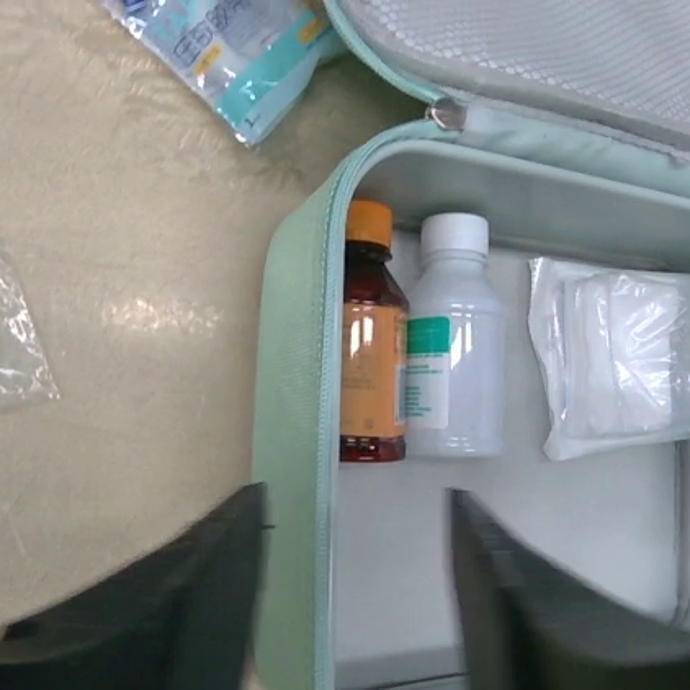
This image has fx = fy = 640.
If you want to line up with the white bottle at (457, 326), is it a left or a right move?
Right, judging by the image.
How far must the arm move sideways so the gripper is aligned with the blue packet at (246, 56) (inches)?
Approximately 1.9 in to the left.
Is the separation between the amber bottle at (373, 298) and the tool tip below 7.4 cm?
Nope.
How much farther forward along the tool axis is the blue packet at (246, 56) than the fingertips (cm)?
Looks like 18.7 cm.
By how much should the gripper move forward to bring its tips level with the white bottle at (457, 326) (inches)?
It's 4.2 in.
